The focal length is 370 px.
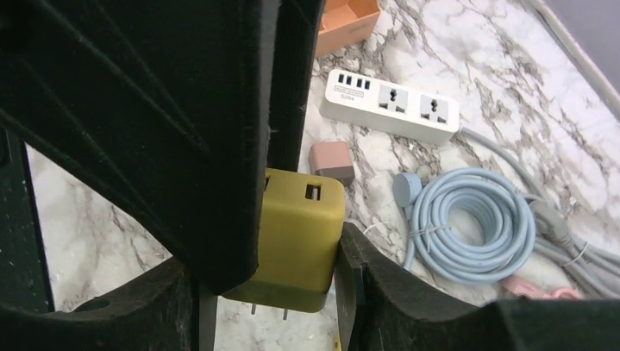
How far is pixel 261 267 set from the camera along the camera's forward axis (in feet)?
0.405

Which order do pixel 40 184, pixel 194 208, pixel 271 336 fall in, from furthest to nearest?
1. pixel 40 184
2. pixel 271 336
3. pixel 194 208

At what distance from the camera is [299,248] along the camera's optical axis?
0.120 meters

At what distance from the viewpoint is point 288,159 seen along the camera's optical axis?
0.460ft

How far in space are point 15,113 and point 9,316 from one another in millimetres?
46

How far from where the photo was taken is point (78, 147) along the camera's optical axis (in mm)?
72

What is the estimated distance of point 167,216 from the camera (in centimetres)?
8.3

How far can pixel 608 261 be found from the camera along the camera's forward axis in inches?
15.28

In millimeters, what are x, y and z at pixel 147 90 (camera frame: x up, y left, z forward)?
(15, 29, 66)

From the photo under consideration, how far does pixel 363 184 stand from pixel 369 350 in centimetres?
33.5

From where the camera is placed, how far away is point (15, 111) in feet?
0.217

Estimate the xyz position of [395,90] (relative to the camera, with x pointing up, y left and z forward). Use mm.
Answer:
(98, -98, 438)

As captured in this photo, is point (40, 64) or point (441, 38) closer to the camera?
point (40, 64)

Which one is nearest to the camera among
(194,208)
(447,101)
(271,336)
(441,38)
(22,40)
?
(22,40)

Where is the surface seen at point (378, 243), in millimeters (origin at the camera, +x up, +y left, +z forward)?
(-71, -70, 390)

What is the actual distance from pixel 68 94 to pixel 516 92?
554mm

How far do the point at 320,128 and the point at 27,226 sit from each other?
313 millimetres

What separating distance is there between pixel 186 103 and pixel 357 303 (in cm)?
6.2

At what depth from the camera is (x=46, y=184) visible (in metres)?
0.360

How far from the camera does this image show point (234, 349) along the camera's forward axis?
32.8 centimetres

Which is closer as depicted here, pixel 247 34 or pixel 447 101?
pixel 247 34

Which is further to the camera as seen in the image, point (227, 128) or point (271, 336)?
point (271, 336)
